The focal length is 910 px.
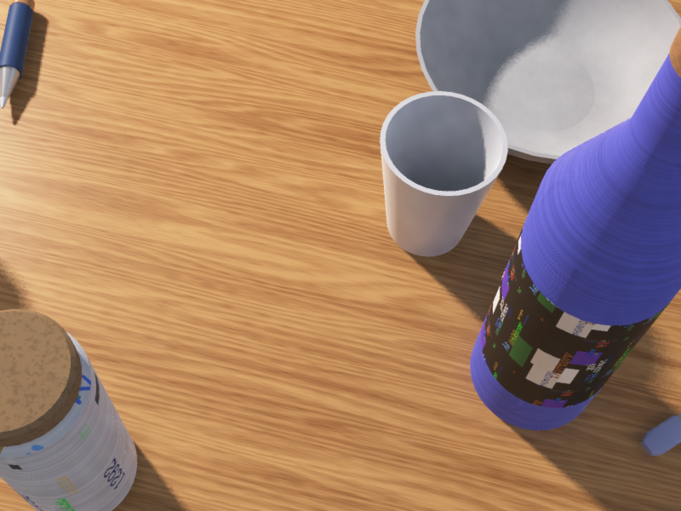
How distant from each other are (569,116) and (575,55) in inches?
2.24

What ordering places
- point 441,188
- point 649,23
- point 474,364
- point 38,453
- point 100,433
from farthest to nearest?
point 649,23, point 441,188, point 474,364, point 100,433, point 38,453

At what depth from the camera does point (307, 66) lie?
66.9 centimetres

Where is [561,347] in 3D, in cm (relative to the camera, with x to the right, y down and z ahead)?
(10.6, 4.4, 44.0)

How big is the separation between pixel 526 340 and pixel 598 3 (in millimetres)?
332

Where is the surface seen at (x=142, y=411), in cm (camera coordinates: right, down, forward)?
(-11.7, 9.2, 53.9)

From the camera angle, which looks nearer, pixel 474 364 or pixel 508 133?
pixel 474 364

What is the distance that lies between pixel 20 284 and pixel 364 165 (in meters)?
0.238

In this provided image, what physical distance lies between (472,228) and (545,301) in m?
0.193

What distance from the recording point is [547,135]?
640 mm

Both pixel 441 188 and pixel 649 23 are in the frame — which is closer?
pixel 441 188

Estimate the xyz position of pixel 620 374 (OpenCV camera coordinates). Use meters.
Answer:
(0.172, 0.073, 0.560)

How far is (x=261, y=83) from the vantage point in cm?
66.0

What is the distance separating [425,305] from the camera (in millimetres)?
578

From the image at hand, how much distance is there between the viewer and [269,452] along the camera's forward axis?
52.9 centimetres

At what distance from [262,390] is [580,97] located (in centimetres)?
31.4

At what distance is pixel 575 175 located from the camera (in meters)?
0.376

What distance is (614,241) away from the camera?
36.7 centimetres

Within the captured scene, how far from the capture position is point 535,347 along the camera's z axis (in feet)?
1.486

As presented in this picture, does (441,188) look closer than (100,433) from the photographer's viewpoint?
No

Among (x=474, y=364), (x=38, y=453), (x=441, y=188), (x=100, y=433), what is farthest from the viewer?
(x=441, y=188)

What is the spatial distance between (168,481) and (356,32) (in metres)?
0.357

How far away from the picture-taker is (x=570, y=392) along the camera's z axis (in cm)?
48.5
